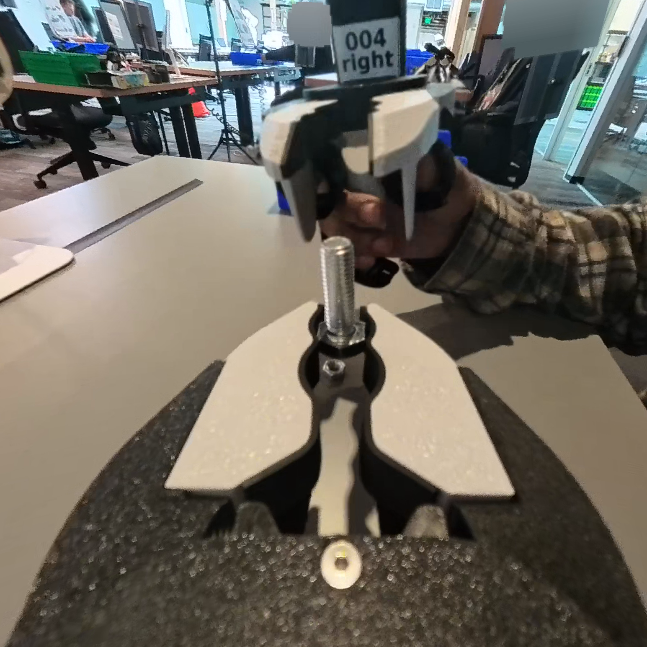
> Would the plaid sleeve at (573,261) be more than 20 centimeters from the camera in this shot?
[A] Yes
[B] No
A
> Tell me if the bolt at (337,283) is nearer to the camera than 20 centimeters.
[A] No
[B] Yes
B
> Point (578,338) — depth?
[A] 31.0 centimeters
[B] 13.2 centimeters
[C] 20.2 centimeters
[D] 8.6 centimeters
A
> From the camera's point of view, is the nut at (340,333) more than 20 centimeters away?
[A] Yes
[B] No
B
